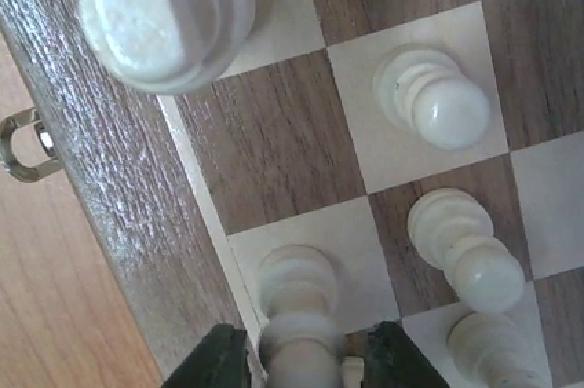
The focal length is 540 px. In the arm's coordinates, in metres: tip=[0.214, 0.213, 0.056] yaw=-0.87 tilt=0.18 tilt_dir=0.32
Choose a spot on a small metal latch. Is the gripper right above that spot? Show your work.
Small metal latch: pixel (28, 174)
Spot straight below the gripper: (305, 349)
Gap right in the image: about -0.056 m
Gap up in the image: about 0.025 m
Image right, in the arm's axes = (cos(yaw), sin(yaw)) = (cos(-0.87), sin(-0.87)) = (0.645, -0.764)
Image up, in the arm's axes = (-sin(yaw), cos(yaw)) = (0.764, 0.645)
Move = gap right * image right + gap up * image up = -0.056 * (0.645, -0.764) + 0.025 * (0.764, 0.645) = (-0.017, 0.059) m
Target = tip + move = (0.214, 0.213) + (-0.017, 0.059) = (0.197, 0.272) m
Length of the move = sqrt((-0.017)^2 + 0.059^2) = 0.061 m
Lined up (within 0.02 m)? 0.061 >= 0.02, so no
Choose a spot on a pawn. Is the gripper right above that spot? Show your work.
Pawn: pixel (451, 227)
Spot straight below the gripper: (305, 349)
Gap right in the image: about 0.028 m
Gap up in the image: about 0.019 m
Image right, in the arm's axes = (cos(yaw), sin(yaw)) = (cos(-0.87), sin(-0.87)) = (0.645, -0.764)
Image up, in the arm's axes = (-sin(yaw), cos(yaw)) = (0.764, 0.645)
Move = gap right * image right + gap up * image up = 0.028 * (0.645, -0.764) + 0.019 * (0.764, 0.645) = (0.033, -0.009) m
Target = tip + move = (0.214, 0.213) + (0.033, -0.009) = (0.247, 0.204) m
Length of the move = sqrt(0.033^2 + (-0.009)^2) = 0.034 m
Lined up (within 0.02 m)? 0.034 >= 0.02, so no
